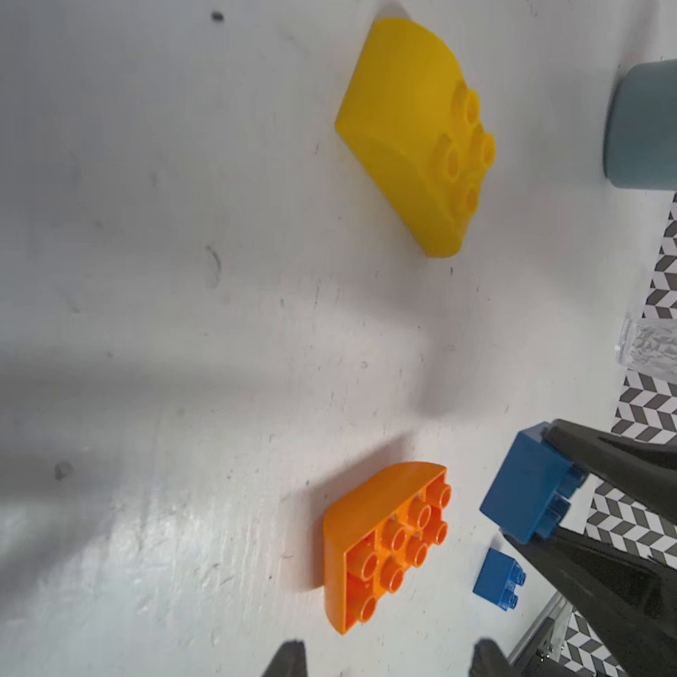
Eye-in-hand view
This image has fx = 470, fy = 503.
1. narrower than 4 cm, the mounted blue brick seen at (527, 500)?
Yes
